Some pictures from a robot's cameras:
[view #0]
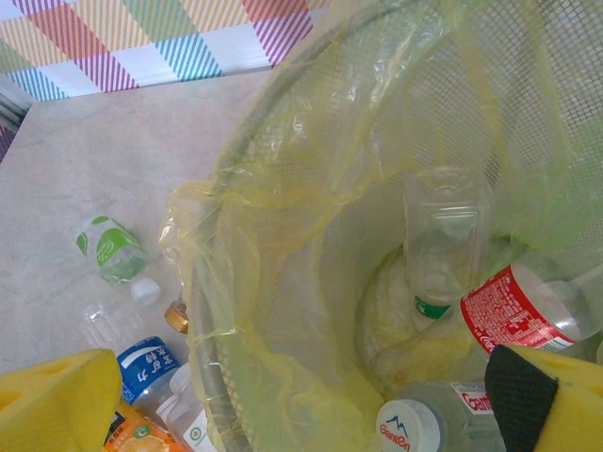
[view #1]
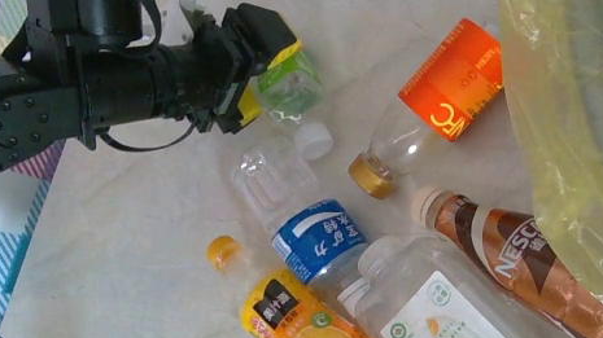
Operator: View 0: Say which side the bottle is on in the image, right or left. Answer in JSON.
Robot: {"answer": "left"}
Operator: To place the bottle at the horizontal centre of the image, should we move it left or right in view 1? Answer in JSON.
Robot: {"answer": "left"}
